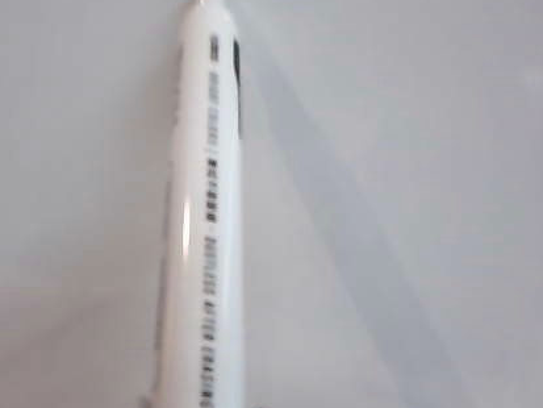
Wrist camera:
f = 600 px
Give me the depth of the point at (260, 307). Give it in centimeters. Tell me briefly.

Looks like 17.2 cm.

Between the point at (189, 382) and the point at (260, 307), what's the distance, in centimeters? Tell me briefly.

Approximately 7.7 cm.

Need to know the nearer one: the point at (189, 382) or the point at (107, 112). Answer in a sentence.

I'd say the point at (189, 382).

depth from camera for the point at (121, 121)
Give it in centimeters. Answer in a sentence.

It's 17.8 cm away.

